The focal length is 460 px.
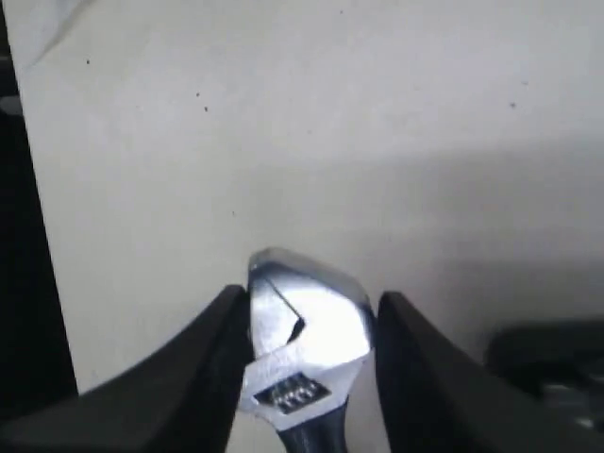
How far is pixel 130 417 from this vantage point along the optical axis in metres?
0.060

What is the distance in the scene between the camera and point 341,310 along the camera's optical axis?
0.385 feet

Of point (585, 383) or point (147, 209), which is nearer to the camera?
point (585, 383)

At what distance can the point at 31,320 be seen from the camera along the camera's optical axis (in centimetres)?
24.3

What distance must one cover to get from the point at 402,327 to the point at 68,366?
0.701 ft

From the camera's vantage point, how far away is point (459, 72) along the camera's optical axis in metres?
0.165

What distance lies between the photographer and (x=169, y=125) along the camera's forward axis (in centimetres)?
20.1

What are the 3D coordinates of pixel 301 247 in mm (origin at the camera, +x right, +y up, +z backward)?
(0, -16, -193)

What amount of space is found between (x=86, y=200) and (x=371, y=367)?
0.490 feet

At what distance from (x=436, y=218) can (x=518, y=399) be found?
0.110 metres

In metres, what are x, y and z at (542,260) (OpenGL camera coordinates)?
(0.087, -0.019, -0.169)

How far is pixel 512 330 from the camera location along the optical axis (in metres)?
0.173

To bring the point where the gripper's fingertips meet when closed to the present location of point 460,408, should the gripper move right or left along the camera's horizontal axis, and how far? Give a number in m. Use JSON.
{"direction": "right", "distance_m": 0.021}

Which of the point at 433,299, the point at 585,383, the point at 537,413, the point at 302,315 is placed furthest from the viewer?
the point at 433,299

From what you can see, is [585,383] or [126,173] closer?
[585,383]

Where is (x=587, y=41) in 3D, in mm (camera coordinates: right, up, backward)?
(93, 54, -152)

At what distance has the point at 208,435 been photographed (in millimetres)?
80

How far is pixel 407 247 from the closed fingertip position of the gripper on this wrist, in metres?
0.076

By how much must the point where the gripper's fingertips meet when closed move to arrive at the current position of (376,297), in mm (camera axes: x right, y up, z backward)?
(29, -3, -69)

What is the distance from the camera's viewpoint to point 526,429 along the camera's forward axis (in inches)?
2.40

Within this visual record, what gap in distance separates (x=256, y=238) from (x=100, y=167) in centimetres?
8.0

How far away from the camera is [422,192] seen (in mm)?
177

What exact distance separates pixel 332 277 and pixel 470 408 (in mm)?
58

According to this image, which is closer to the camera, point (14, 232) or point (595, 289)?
point (595, 289)

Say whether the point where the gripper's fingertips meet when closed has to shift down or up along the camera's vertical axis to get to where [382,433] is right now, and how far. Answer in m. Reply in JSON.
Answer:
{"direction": "down", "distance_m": 0.062}

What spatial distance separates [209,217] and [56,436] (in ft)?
0.496

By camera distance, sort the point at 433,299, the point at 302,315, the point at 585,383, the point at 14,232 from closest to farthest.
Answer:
the point at 302,315 < the point at 585,383 < the point at 433,299 < the point at 14,232
